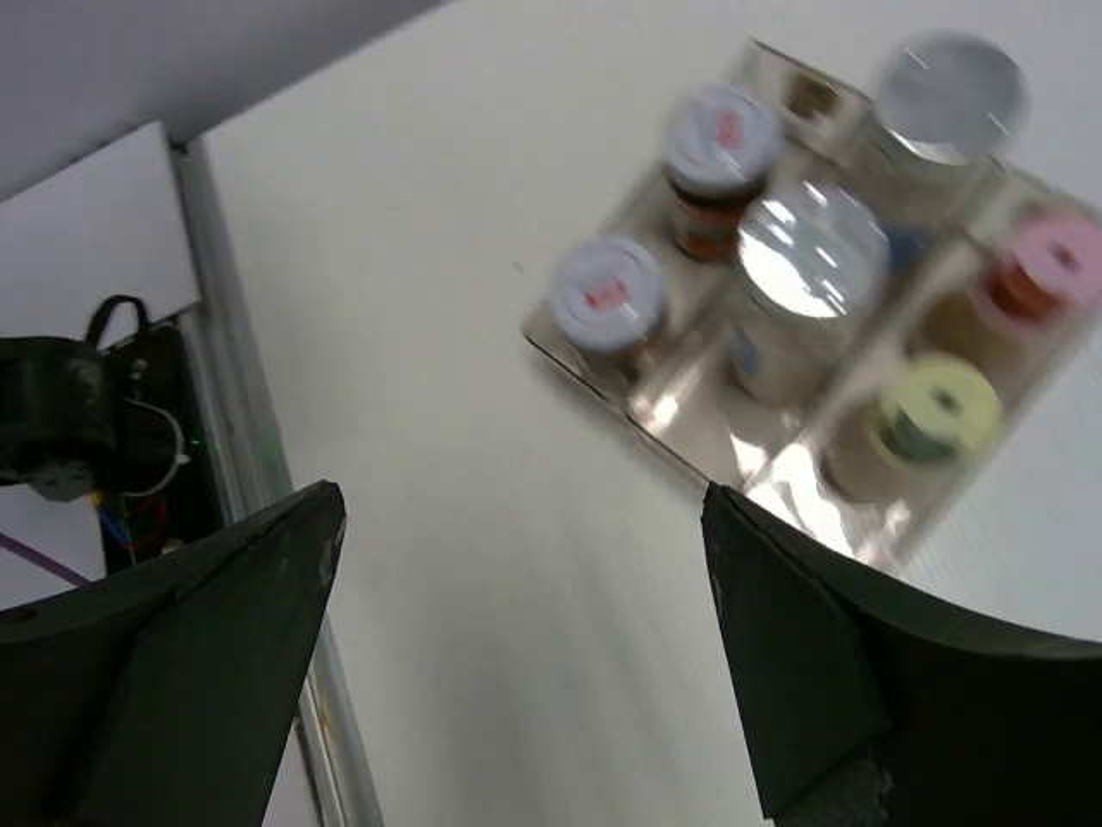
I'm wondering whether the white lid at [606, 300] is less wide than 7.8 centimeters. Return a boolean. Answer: true
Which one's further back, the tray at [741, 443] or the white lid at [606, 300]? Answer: tray
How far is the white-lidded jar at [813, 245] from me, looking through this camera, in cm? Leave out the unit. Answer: 27.2
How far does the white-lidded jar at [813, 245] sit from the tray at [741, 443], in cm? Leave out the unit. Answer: 16.1
